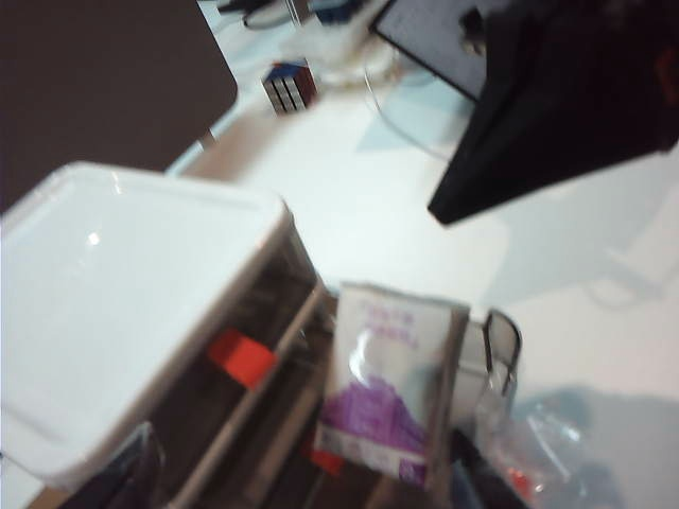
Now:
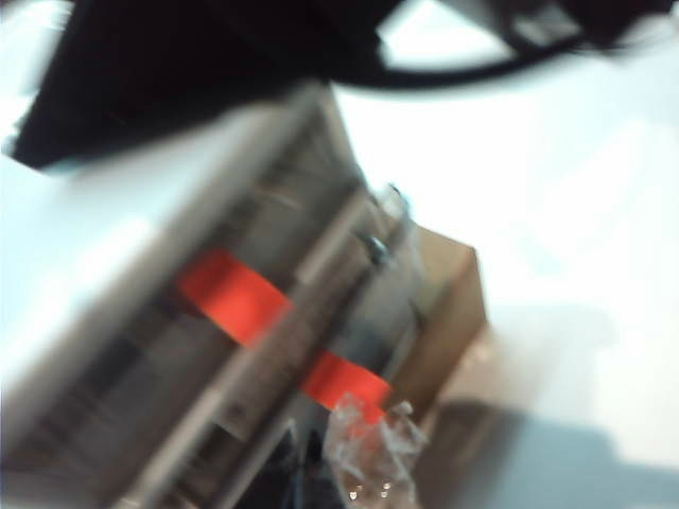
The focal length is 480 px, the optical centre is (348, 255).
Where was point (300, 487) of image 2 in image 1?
on the gripper
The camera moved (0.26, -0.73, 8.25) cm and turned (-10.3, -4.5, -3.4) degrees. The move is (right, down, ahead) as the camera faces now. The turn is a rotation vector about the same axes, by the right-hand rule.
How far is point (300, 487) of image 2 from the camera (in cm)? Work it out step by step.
Match in image 1: it moves with the camera, so can't triangulate
Depth by eye ≈ 8.0 cm
